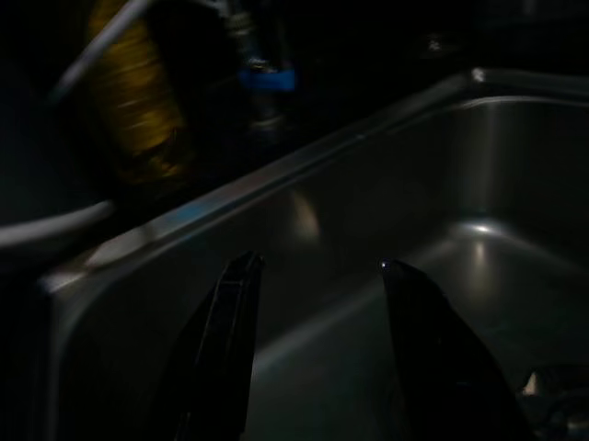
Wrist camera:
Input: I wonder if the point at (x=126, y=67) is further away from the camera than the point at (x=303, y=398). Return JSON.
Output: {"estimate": false}
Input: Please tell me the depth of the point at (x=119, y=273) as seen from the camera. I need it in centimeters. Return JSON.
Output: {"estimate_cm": 31.7}
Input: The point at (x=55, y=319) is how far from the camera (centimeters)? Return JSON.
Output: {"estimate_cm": 28.3}
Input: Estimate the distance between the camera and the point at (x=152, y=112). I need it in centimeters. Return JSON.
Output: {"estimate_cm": 35.0}
